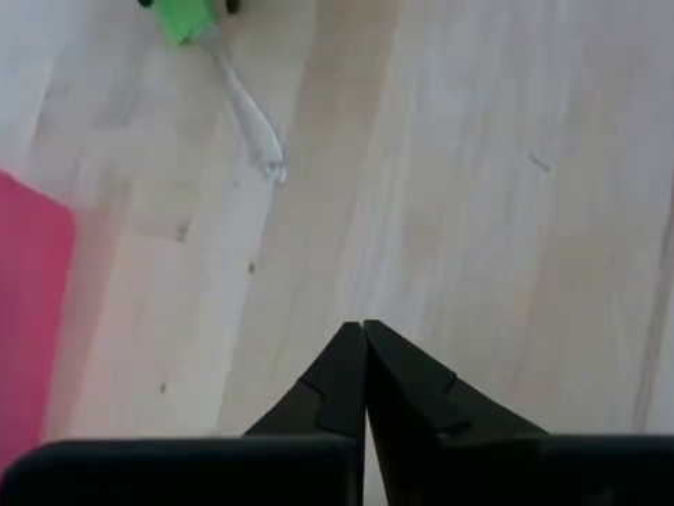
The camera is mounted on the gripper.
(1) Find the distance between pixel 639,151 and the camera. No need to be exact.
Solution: 0.21m
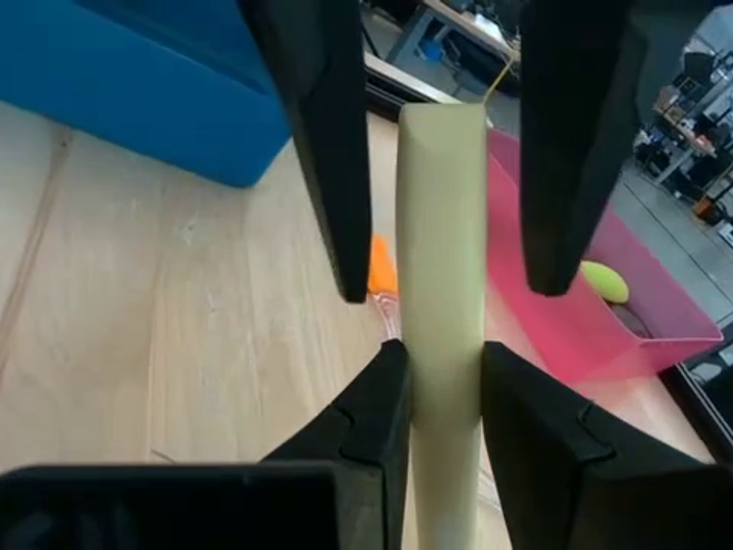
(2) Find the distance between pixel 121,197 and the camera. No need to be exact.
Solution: 0.26m
